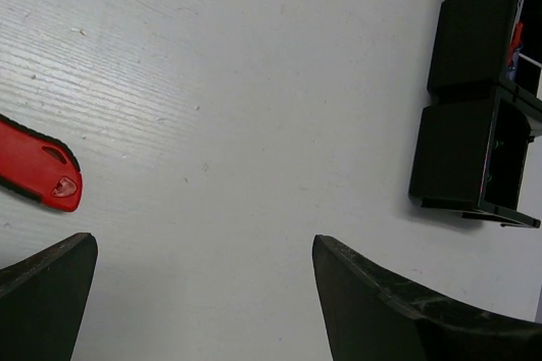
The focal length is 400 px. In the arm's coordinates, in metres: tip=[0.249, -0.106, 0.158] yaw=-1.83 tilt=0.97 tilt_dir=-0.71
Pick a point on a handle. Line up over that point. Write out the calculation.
Handle: pixel (31, 162)
Spot straight below the gripper: (94, 215)
Offset right in the picture: about -0.042 m
Offset up in the picture: about 0.034 m
Picture right, in the arm's axes = (cos(yaw), sin(yaw)) = (cos(-1.83), sin(-1.83)) = (-0.256, -0.967)
Picture up, in the arm's axes = (-sin(yaw), cos(yaw)) = (0.967, -0.256)
Move = offset right * picture right + offset up * picture up = -0.042 * (-0.256, -0.967) + 0.034 * (0.967, -0.256) = (0.044, 0.032) m
New position = tip + move = (0.249, -0.106) + (0.044, 0.032) = (0.293, -0.074) m
Length of the move = sqrt(0.044^2 + 0.032^2) = 0.054 m
Already lined up (within 0.02 m)? 0.054 >= 0.02, so no
